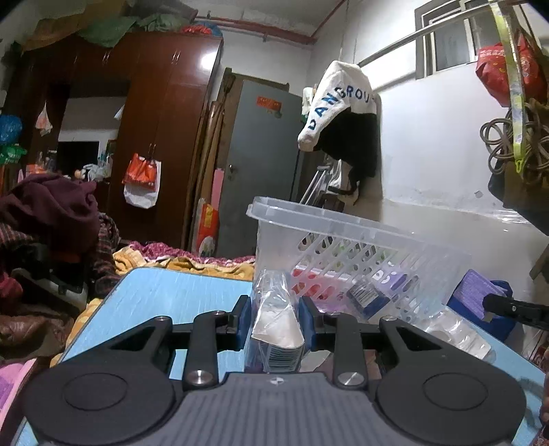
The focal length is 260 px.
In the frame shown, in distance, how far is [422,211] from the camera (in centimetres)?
96.3

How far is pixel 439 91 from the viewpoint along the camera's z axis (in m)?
0.823

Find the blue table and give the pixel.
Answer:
(165,295)

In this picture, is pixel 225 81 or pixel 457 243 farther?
pixel 225 81

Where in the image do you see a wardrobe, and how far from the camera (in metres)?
[154, 137], 1.961 metres

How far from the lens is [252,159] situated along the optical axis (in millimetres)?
2529

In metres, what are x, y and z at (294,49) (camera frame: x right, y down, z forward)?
(0.253, -2.403, 2.489)

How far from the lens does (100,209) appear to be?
1.987 metres

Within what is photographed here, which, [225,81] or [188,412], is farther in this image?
[225,81]

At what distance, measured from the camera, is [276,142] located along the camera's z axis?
8.359 feet

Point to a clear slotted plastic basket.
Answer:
[360,240]

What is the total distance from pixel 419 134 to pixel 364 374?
1.259m

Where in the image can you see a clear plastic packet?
(276, 323)

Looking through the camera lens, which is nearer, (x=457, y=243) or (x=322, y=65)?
(x=457, y=243)

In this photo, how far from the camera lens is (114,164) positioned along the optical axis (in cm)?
192.0

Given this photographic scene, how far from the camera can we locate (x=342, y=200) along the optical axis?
4.896ft

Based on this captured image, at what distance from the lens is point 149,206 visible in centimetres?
202.1

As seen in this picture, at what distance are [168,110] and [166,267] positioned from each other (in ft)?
5.471

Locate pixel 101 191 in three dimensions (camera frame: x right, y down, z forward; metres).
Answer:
(-1.619, -0.486, 1.954)

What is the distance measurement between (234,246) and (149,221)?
929mm

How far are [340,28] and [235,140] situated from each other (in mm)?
1616
